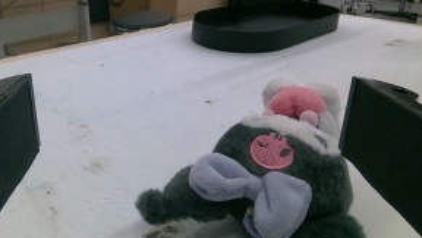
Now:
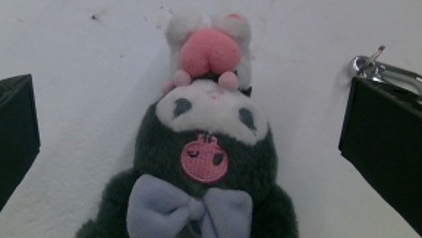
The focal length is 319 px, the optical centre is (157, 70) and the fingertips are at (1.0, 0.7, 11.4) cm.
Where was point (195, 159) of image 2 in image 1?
[264, 148]
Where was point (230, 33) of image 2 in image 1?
[318, 92]
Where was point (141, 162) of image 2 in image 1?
[216, 150]
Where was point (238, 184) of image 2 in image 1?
[299, 174]
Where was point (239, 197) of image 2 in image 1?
[298, 181]
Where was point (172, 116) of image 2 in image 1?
[252, 120]
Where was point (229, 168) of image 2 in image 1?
[293, 161]
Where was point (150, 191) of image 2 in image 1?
[217, 159]
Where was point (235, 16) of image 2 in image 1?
[324, 85]
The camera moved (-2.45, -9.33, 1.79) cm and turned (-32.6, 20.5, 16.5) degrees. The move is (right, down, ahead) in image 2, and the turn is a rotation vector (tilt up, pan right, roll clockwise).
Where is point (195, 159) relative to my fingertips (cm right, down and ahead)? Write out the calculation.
Match in image 1: (264, 148)
Lens distortion: small
Without the rotation = (264, 148) rotated by (32.6, -20.5, -16.5) degrees = (137, -55)
Shift in y = -55 - 159 = -214 px
Pixels from centre = -55 - 70 = -125 px
Depth = (focal length * move down - pixels from centre * move ahead) / shift = (319 * (-9.33) - (-125) * 1.79) / (-214) = (-2976.27 - (-223.75)) / (-214) = -2752.52 / (-214) = 12.9 cm
Right of the camera = (x - centre x) * depth / focal length = (195 - 157) * 12.9 / 319 = 1.5 cm
Down from the camera = (y - centre y) * depth / focal length = (159 - 70) * 12.9 / 319 = 3.6 cm
Offset = (right, down, depth) - fingertips = (1.5, 3.6, 12.9) - (1.0, 0.7, 11.4) = (0.5, 2.9, 1.5) cm
Would closing now pinch that exact spot? no
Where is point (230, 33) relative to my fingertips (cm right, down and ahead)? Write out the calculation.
Match in image 1: (318, 92)
Lens distortion: small
Without the rotation = (318, 92) rotated by (32.6, -20.5, -16.5) degrees = (177, -131)
Shift in y = -131 - 33 = -164 px
Pixels from centre = -131 - 70 = -201 px
Depth = (focal length * move down - pixels from centre * move ahead) / shift = (319 * (-9.33) - (-201) * 1.79) / (-164) = (-2976.27 - (-359.79)) / (-164) = -2616.48 / (-164) = 16.0 cm
Right of the camera = (x - centre x) * depth / focal length = (230 - 157) * 16.0 / 319 = 3.7 cm
Down from the camera = (y - centre y) * depth / focal length = (33 - 70) * 16.0 / 319 = -1.9 cm
Offset = (right, down, depth) - fingertips = (3.7, -1.9, 16.0) - (1.0, 0.7, 11.4) = (2.7, -2.6, 4.6) cm
Would closing now pinch that exact spot? no
